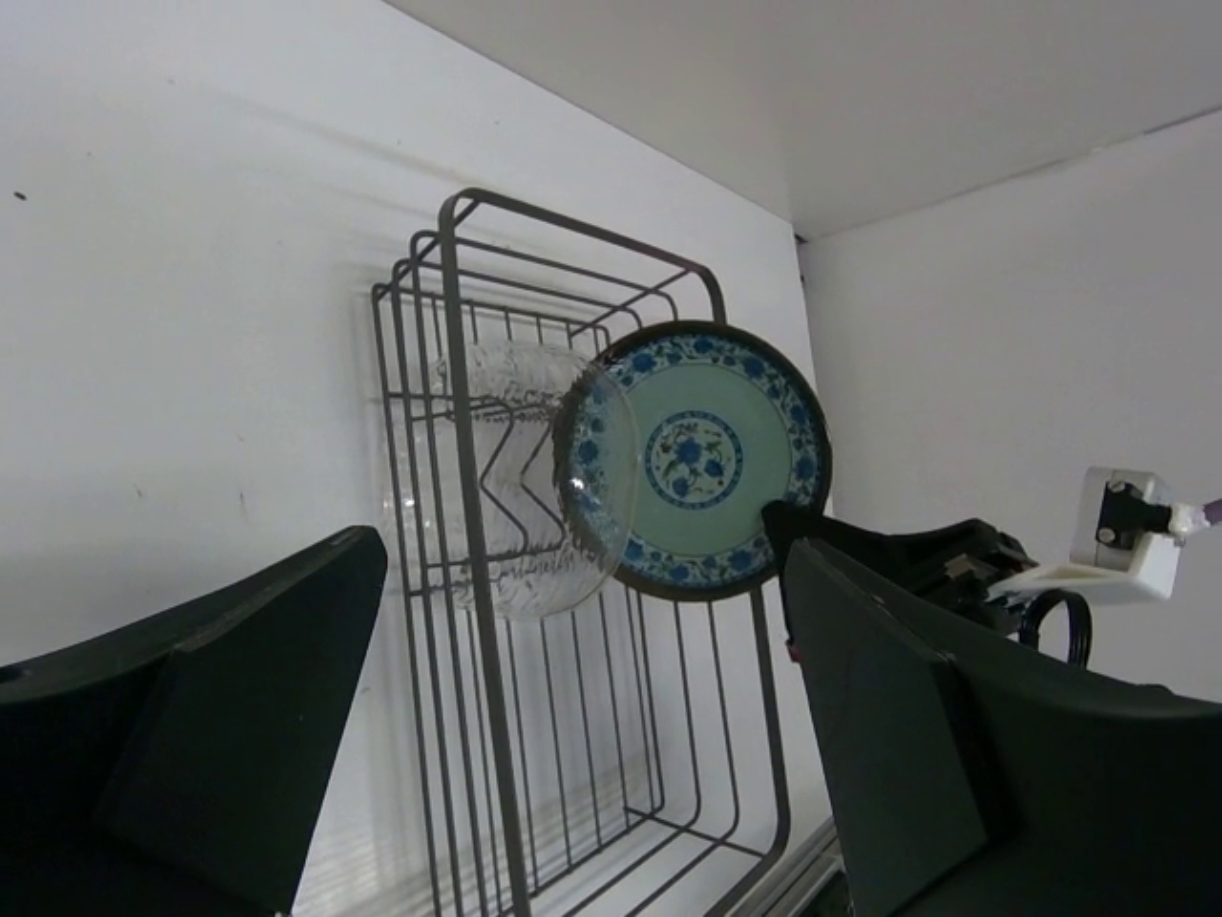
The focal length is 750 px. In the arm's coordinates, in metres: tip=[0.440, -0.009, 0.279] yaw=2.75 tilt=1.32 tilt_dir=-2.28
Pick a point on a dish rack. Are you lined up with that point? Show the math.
Dish rack: at (600, 765)
Spot straight below the gripper: (107, 614)
Gap right in the picture: about 0.326 m
Gap up in the picture: about -0.079 m
Picture right, in the arm's axes = (cos(yaw), sin(yaw)) = (cos(2.75), sin(2.75)) = (-0.924, 0.382)
Picture up, in the arm's axes = (-sin(yaw), cos(yaw)) = (-0.382, -0.924)
Move = gap right * picture right + gap up * picture up = 0.326 * (-0.924, 0.382) + (-0.079) * (-0.382, -0.924) = (-0.271, 0.198) m
Goal = tip + move = (0.440, -0.009) + (-0.271, 0.198) = (0.169, 0.189) m
Distance to move = sqrt((-0.271)^2 + 0.198^2) = 0.336 m
Lined up (within 0.02 m)? 0.336 >= 0.02, so no
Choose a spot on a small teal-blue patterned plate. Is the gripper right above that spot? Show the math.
Small teal-blue patterned plate: at (732, 428)
Spot straight below the gripper: (107, 614)
Gap right in the picture: about 0.229 m
Gap up in the picture: about 0.110 m
Picture right, in the arm's axes = (cos(yaw), sin(yaw)) = (cos(2.75), sin(2.75)) = (-0.924, 0.382)
Picture up, in the arm's axes = (-sin(yaw), cos(yaw)) = (-0.382, -0.924)
Move = gap right * picture right + gap up * picture up = 0.229 * (-0.924, 0.382) + 0.110 * (-0.382, -0.924) = (-0.254, -0.014) m
Goal = tip + move = (0.440, -0.009) + (-0.254, -0.014) = (0.186, -0.023) m
Distance to move = sqrt((-0.254)^2 + (-0.014)^2) = 0.254 m
Lined up (within 0.02 m)? 0.254 >= 0.02, so no
